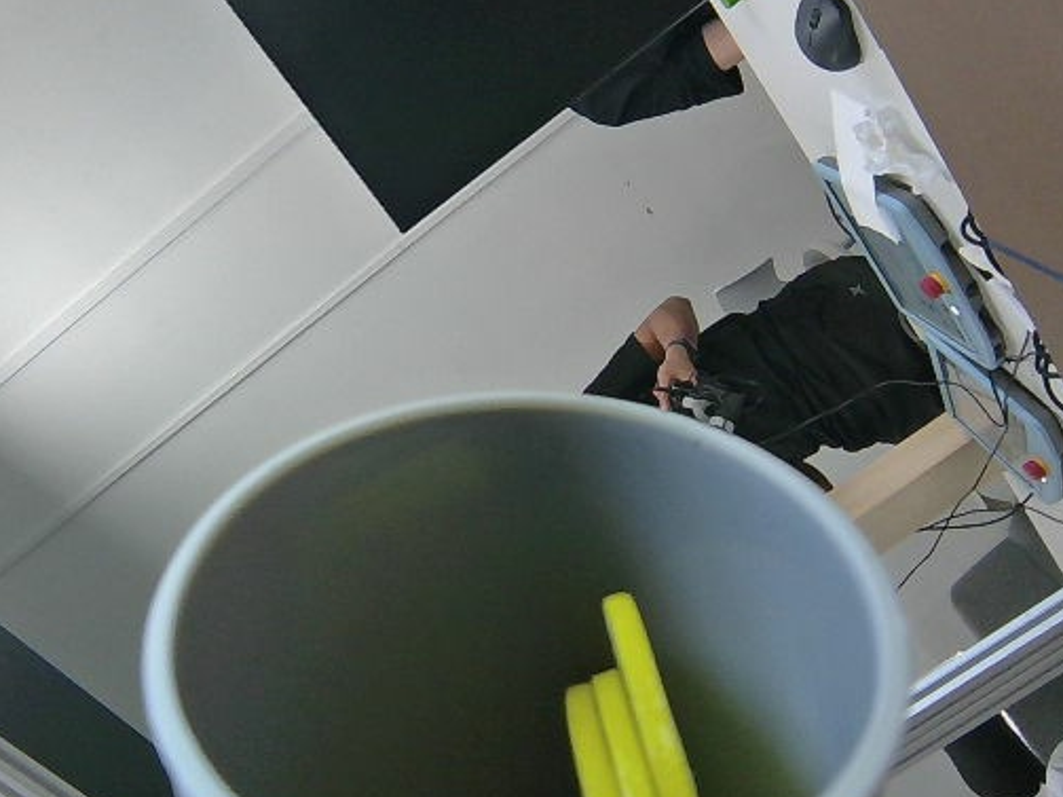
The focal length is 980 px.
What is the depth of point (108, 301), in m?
2.679
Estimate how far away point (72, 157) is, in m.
2.544
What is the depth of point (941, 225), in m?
1.126
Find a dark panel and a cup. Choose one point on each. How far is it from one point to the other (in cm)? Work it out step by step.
Dark panel: at (394, 32), depth ~ 69.7 cm
Cup: at (539, 409), depth ~ 13.7 cm
Gap across the image ~ 23.6 cm
Depth gap = 69.7 - 13.7 = 56.0 cm
Distance = sqrt(gap across the image**2 + depth gap**2) = sqrt(23.6**2 + 56.0**2) = 60.8 cm
